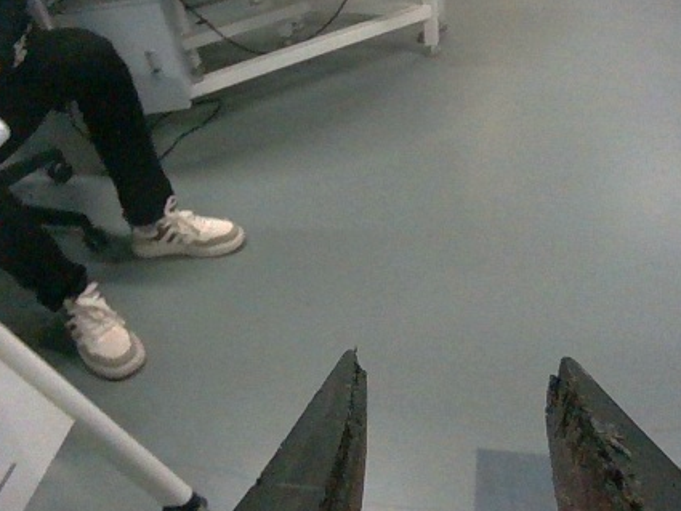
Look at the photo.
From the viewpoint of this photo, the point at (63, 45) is 127 centimeters away.
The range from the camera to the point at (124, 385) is 136 centimeters.
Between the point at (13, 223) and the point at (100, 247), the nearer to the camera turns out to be the point at (13, 223).
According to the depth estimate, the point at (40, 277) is 133 centimeters from the camera.
